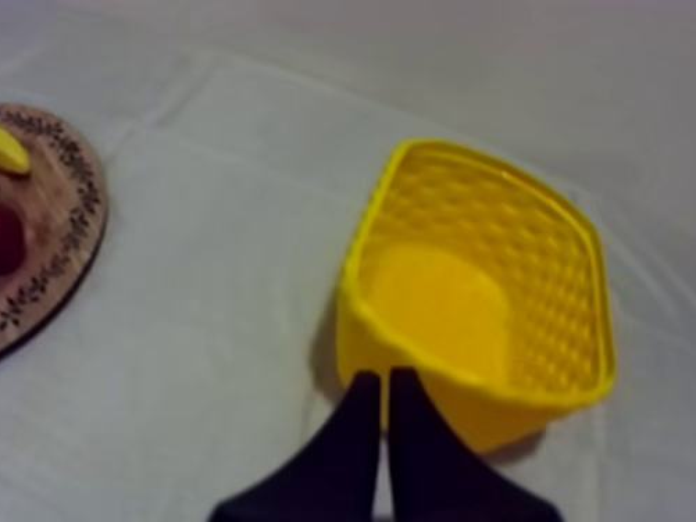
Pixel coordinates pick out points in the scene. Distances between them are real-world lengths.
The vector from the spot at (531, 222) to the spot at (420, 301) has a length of 11.4 cm.
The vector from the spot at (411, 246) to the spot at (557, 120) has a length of 28.3 cm.
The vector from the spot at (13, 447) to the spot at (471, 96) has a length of 57.3 cm.
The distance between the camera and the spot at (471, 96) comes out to 60.5 cm.
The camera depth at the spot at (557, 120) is 59.8 cm.
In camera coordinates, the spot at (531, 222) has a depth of 43.0 cm.
